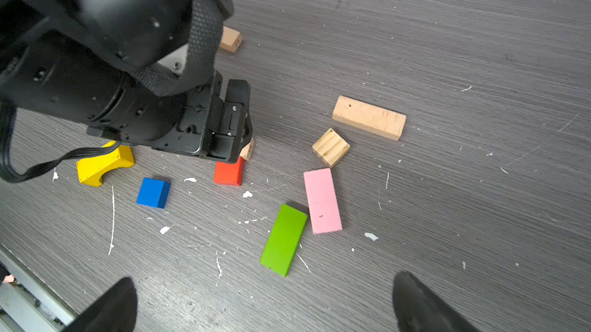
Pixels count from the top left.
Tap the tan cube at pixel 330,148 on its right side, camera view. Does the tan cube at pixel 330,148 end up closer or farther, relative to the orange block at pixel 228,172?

Closer

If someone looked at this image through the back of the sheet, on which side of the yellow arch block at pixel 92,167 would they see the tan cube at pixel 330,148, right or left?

Left

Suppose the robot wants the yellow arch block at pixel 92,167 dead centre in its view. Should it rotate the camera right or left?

Left

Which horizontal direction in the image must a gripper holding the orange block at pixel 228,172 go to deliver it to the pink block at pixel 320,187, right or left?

Right

